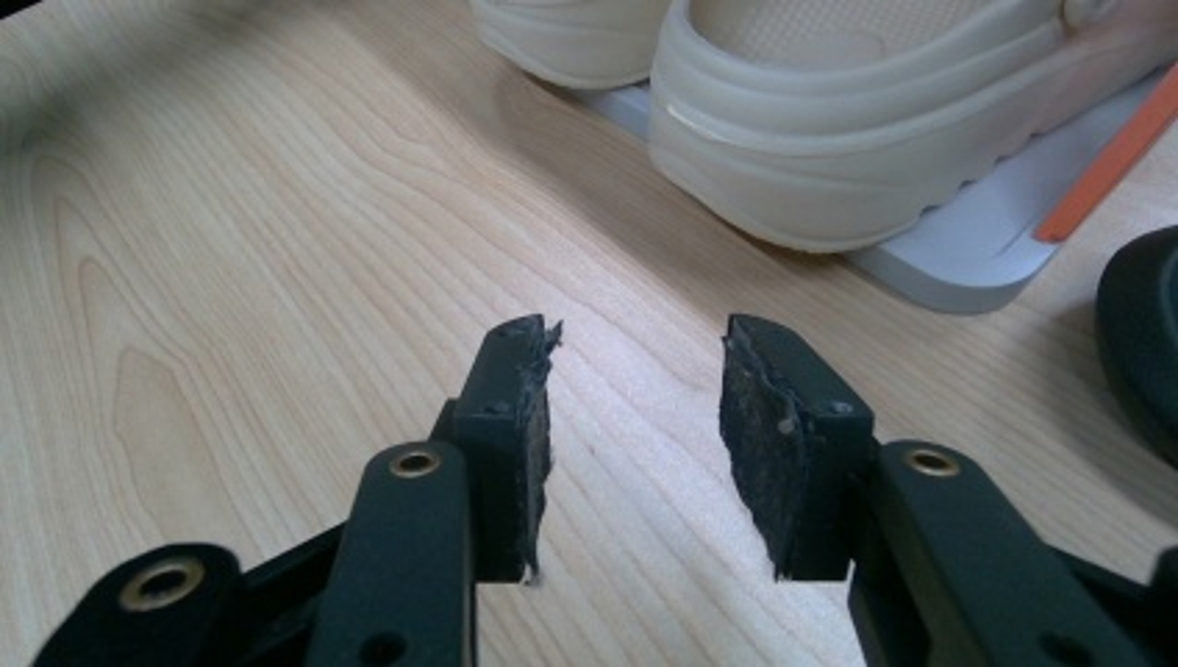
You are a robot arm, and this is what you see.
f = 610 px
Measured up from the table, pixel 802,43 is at 4.2 centimeters.
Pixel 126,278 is 0.0 centimeters above the table.
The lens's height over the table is 15.4 centimeters.
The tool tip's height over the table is 5.5 centimeters.
